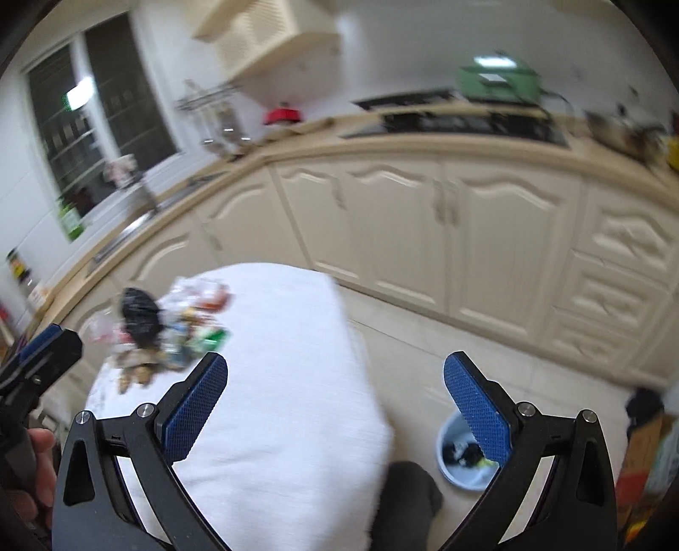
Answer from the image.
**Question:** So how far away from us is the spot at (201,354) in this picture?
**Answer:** 335 mm

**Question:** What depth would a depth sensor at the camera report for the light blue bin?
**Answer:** 586 mm

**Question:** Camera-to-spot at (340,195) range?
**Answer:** 965 mm

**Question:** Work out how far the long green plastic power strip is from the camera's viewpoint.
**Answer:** I don't see any long green plastic power strip in this image.

